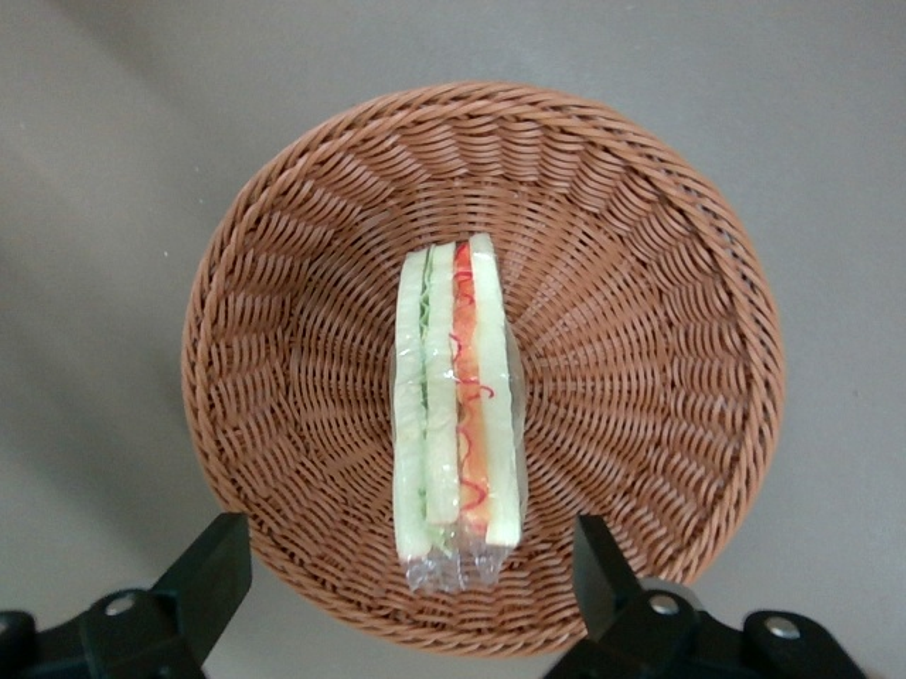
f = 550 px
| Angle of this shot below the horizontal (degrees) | 77 |
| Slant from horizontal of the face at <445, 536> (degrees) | 14 |
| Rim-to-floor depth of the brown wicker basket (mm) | 47 |
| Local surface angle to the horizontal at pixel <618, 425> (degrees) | 3 |
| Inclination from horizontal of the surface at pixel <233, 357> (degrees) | 59 |
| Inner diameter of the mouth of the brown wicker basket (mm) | 273 |
